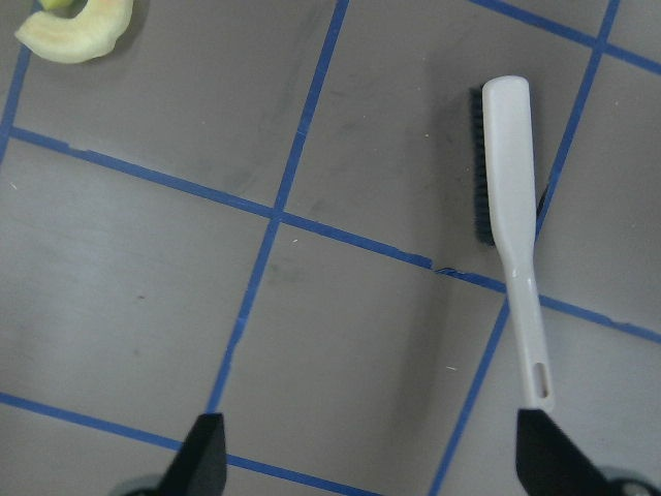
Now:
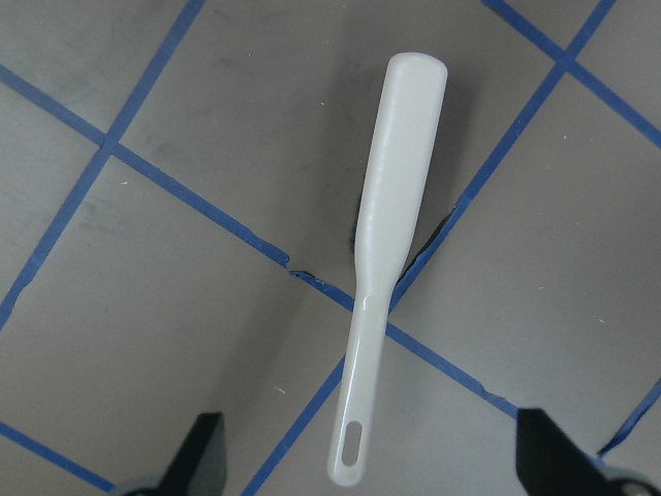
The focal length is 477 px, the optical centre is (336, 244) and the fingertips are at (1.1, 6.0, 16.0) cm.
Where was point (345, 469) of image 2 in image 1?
[542, 401]
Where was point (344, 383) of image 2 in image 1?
[518, 339]
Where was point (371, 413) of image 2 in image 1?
[547, 354]
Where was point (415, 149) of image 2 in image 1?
[521, 147]
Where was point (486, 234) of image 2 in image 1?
[579, 196]
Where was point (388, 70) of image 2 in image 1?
[484, 96]
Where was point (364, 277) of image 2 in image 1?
[507, 253]
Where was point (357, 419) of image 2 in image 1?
[539, 360]
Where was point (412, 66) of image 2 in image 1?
[501, 87]
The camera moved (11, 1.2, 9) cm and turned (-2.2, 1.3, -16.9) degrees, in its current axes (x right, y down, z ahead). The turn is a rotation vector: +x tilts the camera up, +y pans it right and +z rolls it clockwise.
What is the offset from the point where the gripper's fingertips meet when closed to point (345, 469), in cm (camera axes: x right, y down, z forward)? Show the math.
In image 1: (542, 401)
Lens distortion: small
Corrected for the turn = (542, 401) rotated by (2.2, -1.3, 16.9) degrees = (476, 430)
Shift in x = 476 - 345 = 131 px
Pixels from centre = 476 - 336 = 140 px
Depth = (focal length * move right - pixels from centre * move ahead) / shift = (477 * 11 - 140 * 9) / 131 = (5247 - 1260) / 131 = 3987 / 131 = 30.4 cm
Right of the camera = (x - centre x) * depth / focal length = (345 - 336) * 30.4 / 477 = 0.6 cm
Down from the camera = (y - centre y) * depth / focal length = (469 - 244) * 30.4 / 477 = 14.3 cm
From the fingertips = (right, down, depth) - fingertips = (0.6, 14.3, 30.4) - (1.1, 6.0, 16.0) = (-0.5, 8.3, 14.4) cm
Between the fingers? no
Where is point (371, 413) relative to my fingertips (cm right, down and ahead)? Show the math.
In image 1: (547, 354)
Lens distortion: small
Corrected for the turn = (547, 354) rotated by (2.2, -1.3, 16.9) degrees = (495, 388)
Shift in x = 495 - 371 = 124 px
Pixels from centre = 495 - 336 = 159 px
Depth = (focal length * move right - pixels from centre * move ahead) / shift = (477 * 11 - 159 * 9) / 124 = (5247 - 1431) / 124 = 3816 / 124 = 30.8 cm
Right of the camera = (x - centre x) * depth / focal length = (371 - 336) * 30.8 / 477 = 2.3 cm
Down from the camera = (y - centre y) * depth / focal length = (413 - 244) * 30.8 / 477 = 10.9 cm
From the fingertips = (right, down, depth) - fingertips = (2.3, 10.9, 30.8) - (1.1, 6.0, 16.0) = (1.2, 4.9, 14.8) cm
Between the fingers? no
